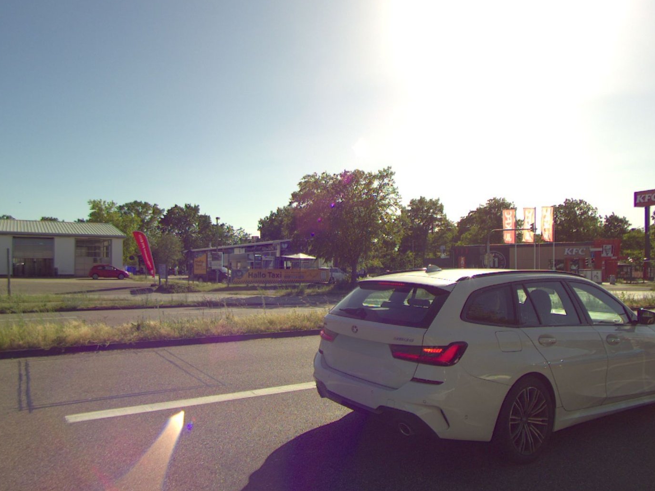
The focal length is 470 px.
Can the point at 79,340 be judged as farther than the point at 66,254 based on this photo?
No

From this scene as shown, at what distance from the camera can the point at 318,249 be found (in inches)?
1290

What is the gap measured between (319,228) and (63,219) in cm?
4285

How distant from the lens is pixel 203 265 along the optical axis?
34653 mm

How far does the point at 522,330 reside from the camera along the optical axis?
3847 millimetres

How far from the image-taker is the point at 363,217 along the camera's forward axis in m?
33.7

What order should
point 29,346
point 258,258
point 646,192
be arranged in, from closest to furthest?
point 29,346 < point 258,258 < point 646,192

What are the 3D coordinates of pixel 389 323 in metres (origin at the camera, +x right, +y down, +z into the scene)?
(0.46, 0.56, 3.55)

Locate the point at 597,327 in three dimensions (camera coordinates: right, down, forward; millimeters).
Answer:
(2423, 715, 4428)

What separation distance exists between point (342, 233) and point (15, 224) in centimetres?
3948

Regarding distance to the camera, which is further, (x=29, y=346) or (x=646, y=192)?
(x=646, y=192)

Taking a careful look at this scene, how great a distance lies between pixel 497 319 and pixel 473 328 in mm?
286

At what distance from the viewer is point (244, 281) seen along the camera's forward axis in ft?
112

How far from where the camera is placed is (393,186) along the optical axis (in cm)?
3313

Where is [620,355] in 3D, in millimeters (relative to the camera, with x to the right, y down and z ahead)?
(2662, 966, 4495)

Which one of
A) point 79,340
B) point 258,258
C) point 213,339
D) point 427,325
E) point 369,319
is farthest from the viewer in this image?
point 258,258

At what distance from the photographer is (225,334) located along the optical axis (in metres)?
8.95

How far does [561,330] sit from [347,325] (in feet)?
5.87

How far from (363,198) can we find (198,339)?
78.7ft

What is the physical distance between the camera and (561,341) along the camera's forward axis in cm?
403

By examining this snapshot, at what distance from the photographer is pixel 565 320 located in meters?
4.38

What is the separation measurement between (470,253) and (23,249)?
64.2 metres

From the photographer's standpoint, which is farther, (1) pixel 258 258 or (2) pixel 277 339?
(1) pixel 258 258
